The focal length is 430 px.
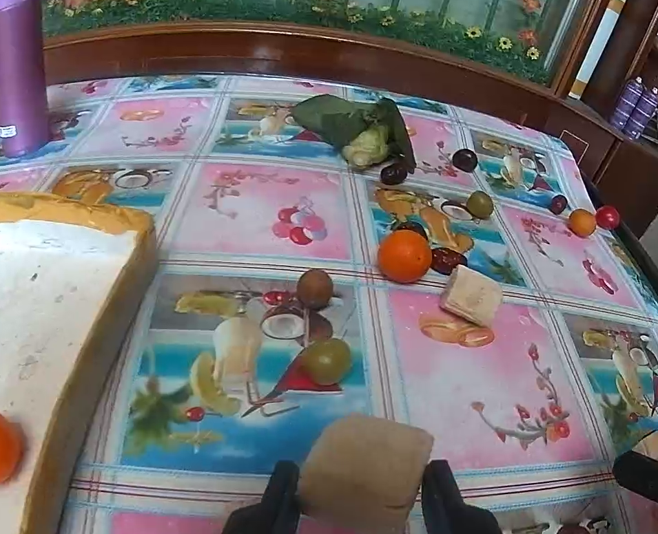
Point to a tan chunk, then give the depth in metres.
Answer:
[367,475], 0.097 metres

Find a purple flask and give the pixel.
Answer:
[16, 62]

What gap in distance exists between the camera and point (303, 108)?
0.43 metres

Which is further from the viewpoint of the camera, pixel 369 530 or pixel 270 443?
pixel 270 443

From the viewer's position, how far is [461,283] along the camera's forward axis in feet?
0.84

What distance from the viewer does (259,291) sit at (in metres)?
0.26

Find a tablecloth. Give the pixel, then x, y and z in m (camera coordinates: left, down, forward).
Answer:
(505, 372), at (-0.111, 0.063, 0.242)

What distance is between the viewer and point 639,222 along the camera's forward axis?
1.34 m

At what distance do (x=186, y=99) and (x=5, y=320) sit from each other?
0.34m

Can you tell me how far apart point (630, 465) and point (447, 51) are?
131.0 centimetres

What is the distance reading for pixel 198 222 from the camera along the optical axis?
0.988ft

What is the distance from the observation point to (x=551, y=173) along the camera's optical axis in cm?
49.7

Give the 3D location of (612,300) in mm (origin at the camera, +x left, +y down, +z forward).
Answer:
(-264, 18, 333)

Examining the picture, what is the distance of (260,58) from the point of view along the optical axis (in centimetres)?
113.0

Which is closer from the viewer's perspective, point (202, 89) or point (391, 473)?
point (391, 473)

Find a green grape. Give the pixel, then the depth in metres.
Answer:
(326, 360), 0.204 metres

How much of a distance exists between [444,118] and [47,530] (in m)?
0.56

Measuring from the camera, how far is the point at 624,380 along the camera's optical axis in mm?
259

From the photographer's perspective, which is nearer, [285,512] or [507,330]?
[285,512]

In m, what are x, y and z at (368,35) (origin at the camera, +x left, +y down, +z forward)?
(-0.101, -0.708, 1.136)

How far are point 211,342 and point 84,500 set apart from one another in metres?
0.11
